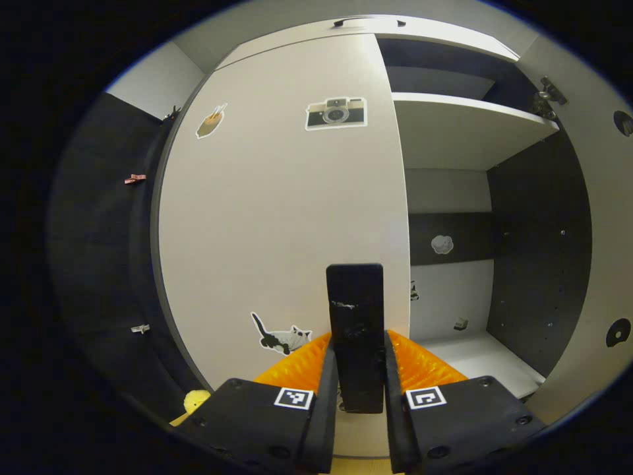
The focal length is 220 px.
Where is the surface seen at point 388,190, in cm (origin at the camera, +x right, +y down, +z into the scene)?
(4.7, -3.6, 13.4)

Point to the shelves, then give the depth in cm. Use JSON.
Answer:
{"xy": [464, 125], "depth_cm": 18.6}

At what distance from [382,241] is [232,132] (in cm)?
18.0

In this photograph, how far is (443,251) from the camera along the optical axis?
15.22 inches

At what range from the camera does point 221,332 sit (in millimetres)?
177

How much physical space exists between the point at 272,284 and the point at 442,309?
414 millimetres

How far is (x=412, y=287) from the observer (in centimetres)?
40.9

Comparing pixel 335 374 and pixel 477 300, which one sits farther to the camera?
pixel 477 300

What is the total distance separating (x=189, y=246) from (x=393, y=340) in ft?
0.651

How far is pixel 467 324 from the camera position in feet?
1.207

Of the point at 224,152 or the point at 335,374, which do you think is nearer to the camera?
the point at 335,374

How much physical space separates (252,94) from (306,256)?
0.660 ft

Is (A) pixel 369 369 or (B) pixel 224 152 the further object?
(B) pixel 224 152

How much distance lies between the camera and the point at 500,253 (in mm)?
320

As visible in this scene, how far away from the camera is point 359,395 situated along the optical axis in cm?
10.4

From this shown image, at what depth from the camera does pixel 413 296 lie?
40.8cm

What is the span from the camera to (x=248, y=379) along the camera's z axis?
0.570 ft

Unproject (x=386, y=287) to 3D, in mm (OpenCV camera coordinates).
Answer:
(46, 39, 133)
